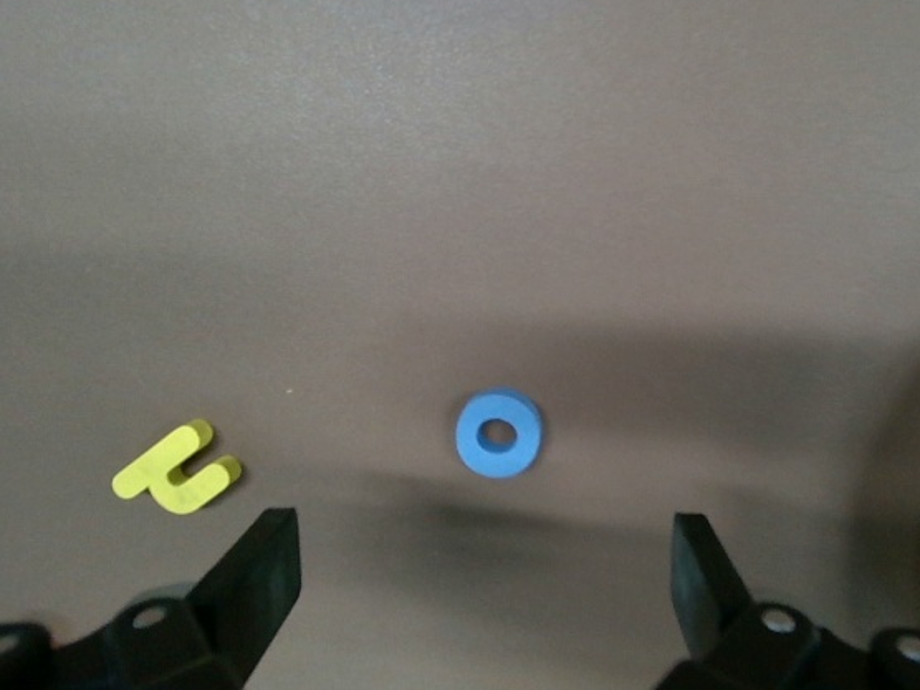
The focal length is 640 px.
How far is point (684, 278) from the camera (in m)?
0.185
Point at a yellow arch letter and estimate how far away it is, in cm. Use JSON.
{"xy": [177, 469], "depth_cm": 19.8}
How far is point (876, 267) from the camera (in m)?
0.181
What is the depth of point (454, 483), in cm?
19.6
